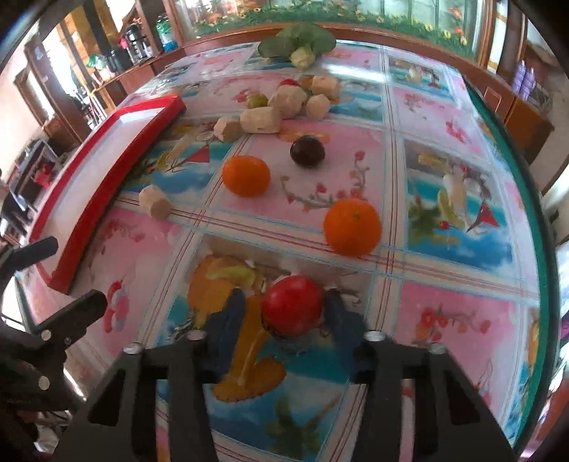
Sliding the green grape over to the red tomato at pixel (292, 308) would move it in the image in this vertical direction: down.
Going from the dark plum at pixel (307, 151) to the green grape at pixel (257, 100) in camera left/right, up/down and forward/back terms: 1.8 inches to the left, 3.3 inches up and 1.7 inches forward.
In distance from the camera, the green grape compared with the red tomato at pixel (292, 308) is farther.
